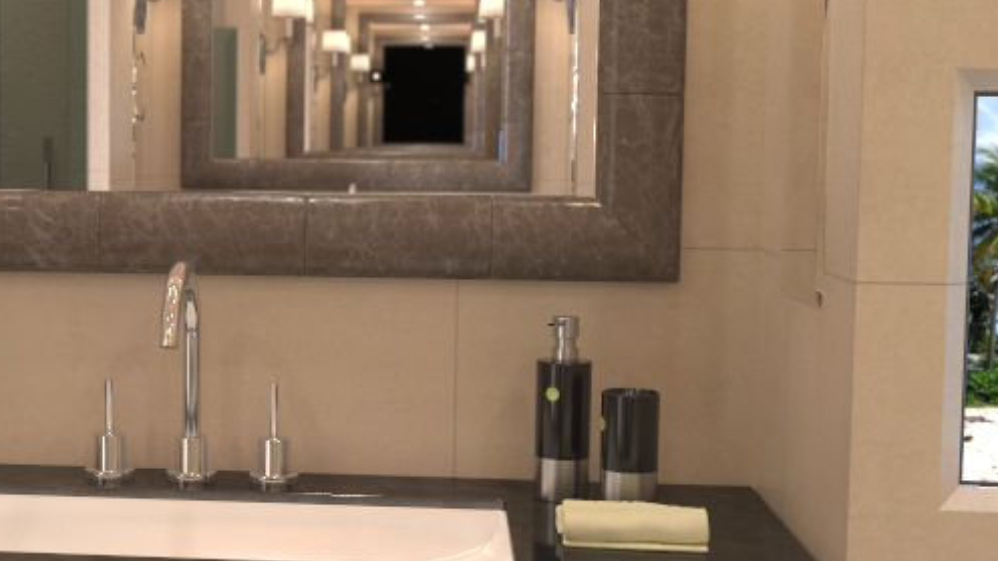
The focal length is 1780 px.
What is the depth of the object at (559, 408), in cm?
203.4
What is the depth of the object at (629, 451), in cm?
196.0
